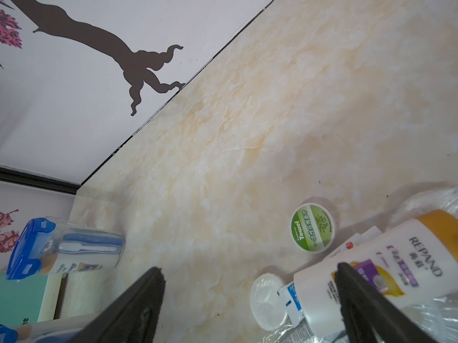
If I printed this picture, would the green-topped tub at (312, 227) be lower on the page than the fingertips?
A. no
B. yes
A
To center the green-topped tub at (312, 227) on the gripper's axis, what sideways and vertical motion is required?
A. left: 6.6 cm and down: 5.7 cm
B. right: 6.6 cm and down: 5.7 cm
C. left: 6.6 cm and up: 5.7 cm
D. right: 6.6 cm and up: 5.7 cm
B
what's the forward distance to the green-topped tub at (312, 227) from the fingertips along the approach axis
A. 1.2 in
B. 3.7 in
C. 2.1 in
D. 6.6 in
B
